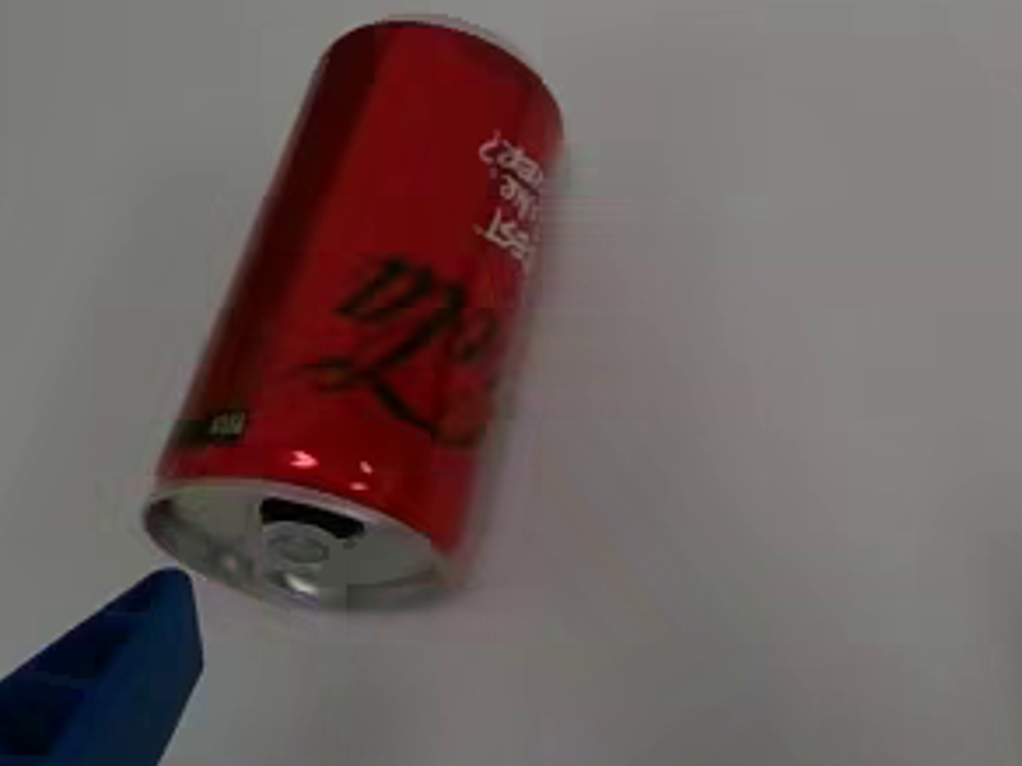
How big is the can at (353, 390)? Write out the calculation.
Actual size ≈ 11.3 cm
Edges: (283, 603), (473, 32)
Size in pixels = √((473 − 283)² + (603 − 32)²) = 602 px
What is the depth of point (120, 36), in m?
0.342
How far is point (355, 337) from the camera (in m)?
0.228
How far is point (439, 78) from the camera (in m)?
0.261
